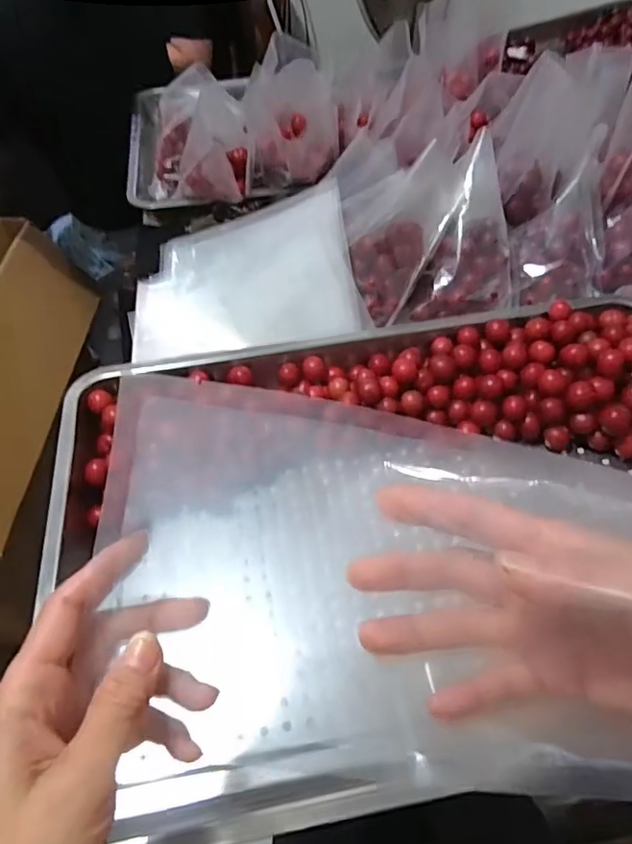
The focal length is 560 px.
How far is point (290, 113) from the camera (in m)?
0.659
